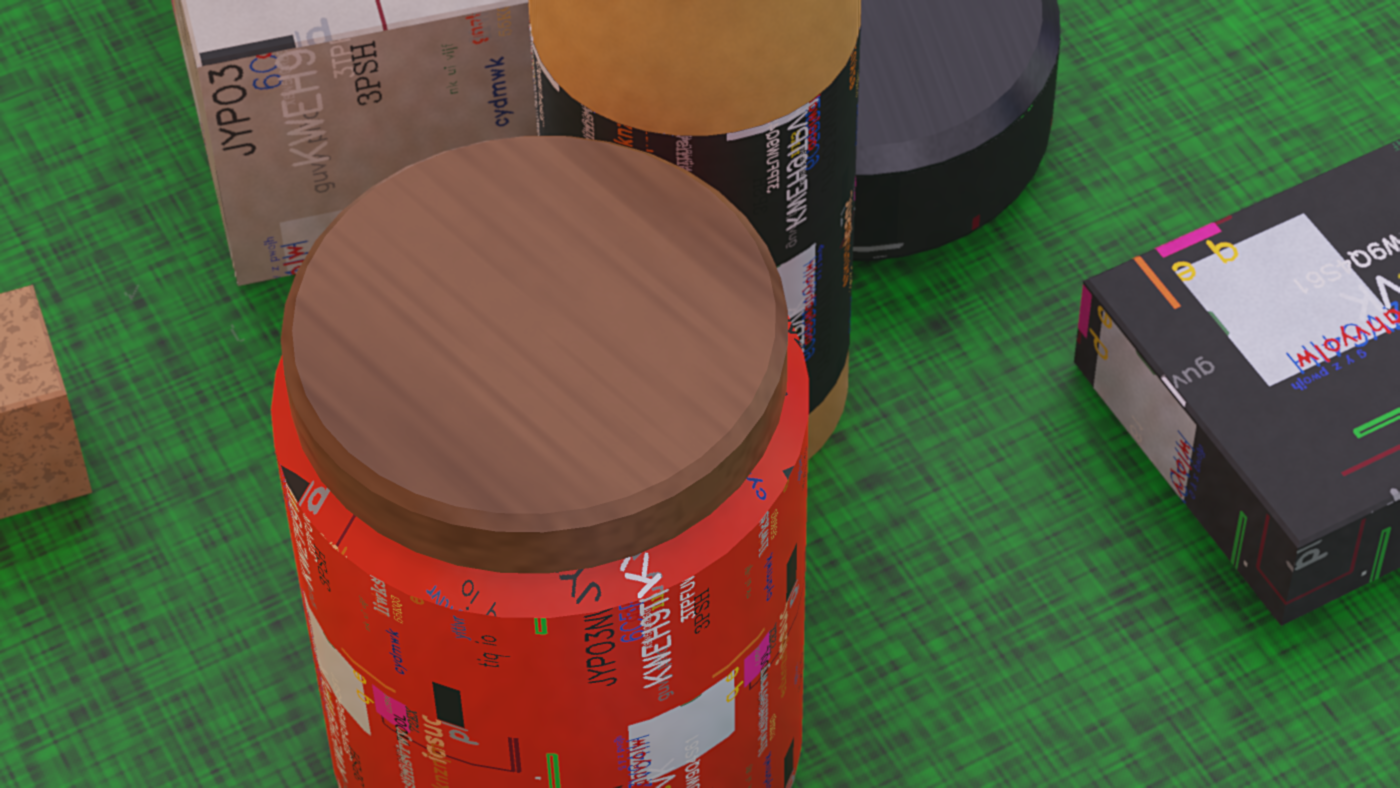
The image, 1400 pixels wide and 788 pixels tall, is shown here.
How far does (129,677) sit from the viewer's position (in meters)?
0.657

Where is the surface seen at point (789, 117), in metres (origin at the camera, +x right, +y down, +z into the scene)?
(0.015, -0.048, 0.601)

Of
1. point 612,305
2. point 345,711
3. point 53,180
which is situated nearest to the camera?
point 612,305

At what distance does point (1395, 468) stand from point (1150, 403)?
50mm

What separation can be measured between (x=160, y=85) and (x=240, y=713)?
0.163m

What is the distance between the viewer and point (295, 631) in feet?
2.176

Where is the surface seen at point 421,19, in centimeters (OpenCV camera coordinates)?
(-5.4, -7.2, 66.8)

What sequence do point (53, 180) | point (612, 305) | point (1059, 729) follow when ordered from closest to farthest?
point (612, 305), point (1059, 729), point (53, 180)

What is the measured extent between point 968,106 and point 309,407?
20.4 centimetres

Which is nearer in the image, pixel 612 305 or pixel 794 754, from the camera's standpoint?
pixel 612 305

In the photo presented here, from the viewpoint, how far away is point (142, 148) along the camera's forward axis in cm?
73.9

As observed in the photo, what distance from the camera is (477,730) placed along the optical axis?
0.565 m

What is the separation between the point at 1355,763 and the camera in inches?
25.29

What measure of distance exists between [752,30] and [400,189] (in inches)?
2.61

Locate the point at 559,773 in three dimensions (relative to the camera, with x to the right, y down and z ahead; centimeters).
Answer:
(-2.3, 6.3, 57.3)

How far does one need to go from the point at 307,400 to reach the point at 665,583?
6.2 cm

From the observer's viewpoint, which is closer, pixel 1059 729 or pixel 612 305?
pixel 612 305

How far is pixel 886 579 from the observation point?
2.194ft

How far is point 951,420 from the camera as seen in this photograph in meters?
0.692

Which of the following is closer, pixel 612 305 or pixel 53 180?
pixel 612 305

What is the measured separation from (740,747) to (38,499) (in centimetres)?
16.5

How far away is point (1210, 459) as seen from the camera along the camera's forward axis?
659 mm

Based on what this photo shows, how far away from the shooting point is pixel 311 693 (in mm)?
655
